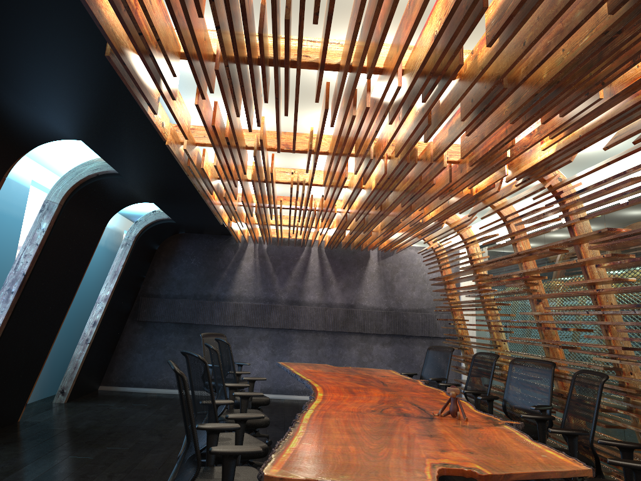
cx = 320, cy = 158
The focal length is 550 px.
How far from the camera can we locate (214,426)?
3.61 meters

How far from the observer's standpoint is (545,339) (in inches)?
250

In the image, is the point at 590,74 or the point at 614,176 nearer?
the point at 590,74

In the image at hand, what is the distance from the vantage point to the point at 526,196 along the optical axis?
5.60 m

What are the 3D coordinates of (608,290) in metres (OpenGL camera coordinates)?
(2.43, -1.11, -4.63)

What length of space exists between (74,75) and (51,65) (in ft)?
0.57

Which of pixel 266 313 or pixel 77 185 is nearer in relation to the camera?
pixel 77 185

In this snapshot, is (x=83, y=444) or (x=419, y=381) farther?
(x=419, y=381)

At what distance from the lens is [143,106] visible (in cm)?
395

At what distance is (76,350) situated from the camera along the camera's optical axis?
9038mm

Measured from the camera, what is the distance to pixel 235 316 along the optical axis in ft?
35.8

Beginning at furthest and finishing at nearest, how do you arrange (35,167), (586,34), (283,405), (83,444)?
(283,405), (35,167), (83,444), (586,34)

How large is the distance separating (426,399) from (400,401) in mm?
374

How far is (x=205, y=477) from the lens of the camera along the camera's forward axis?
10.8 feet

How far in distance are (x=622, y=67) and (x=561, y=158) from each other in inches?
66.3

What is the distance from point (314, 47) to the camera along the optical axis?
353 centimetres

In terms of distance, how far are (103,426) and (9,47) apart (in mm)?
5801

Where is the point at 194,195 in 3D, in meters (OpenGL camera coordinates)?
(-1.70, -0.51, -7.45)

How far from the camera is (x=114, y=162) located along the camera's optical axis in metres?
5.97

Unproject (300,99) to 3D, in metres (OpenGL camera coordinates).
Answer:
(-0.19, 0.57, -5.34)

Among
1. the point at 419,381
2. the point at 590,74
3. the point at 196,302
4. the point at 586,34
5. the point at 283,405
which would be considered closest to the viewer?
the point at 586,34

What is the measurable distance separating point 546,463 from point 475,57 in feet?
7.64

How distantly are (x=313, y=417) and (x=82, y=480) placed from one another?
2.50 meters
